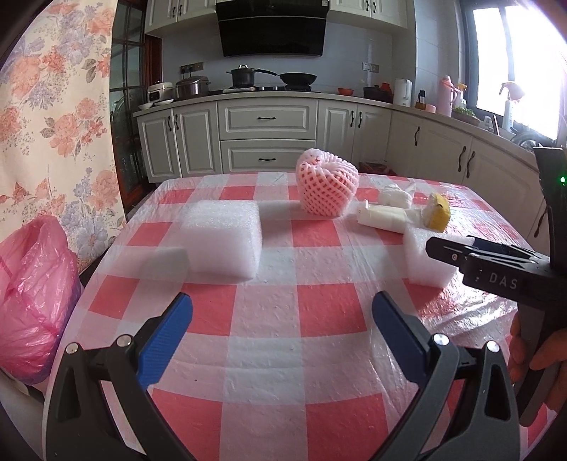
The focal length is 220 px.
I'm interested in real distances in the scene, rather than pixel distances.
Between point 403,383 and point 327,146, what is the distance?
1.652 metres

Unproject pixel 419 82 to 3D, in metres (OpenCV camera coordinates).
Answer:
(1.111, -1.224, 1.194)

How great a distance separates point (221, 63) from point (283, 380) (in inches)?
90.61

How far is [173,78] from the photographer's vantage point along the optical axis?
1.627 meters

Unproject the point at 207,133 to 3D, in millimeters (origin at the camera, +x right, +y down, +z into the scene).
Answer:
(-582, -772, 1507)

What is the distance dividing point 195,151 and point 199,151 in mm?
41

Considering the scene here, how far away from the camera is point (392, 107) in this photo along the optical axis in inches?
51.69

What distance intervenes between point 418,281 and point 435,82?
199.3 centimetres

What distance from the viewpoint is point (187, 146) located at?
5.119ft

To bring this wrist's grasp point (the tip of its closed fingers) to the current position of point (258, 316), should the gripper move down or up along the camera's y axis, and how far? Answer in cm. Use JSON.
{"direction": "down", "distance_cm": 3.6}

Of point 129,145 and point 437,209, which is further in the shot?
point 129,145

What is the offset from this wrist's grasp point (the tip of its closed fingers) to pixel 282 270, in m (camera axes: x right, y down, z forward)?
(0.000, 0.003, 0.090)

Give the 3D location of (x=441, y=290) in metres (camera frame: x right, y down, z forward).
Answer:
(0.175, 0.063, 0.189)

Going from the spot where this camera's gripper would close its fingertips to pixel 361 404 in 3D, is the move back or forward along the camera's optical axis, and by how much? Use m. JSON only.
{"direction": "back", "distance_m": 0.019}

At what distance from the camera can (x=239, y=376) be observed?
0.133 metres

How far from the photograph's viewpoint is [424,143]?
1.021m

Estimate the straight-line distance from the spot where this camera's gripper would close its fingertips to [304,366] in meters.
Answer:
0.067

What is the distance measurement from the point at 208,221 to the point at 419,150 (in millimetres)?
1369

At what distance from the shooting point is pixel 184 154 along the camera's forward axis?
5.256 feet

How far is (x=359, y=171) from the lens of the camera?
1.575 m

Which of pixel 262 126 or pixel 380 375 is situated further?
pixel 262 126

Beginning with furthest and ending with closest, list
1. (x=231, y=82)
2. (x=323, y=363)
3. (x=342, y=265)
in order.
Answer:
(x=231, y=82), (x=342, y=265), (x=323, y=363)

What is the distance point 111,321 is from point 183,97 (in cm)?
186.1

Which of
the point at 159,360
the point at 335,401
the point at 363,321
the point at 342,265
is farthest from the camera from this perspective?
the point at 342,265

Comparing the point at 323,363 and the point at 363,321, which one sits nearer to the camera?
the point at 323,363

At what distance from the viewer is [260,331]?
165 millimetres

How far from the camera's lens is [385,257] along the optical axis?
0.235 metres
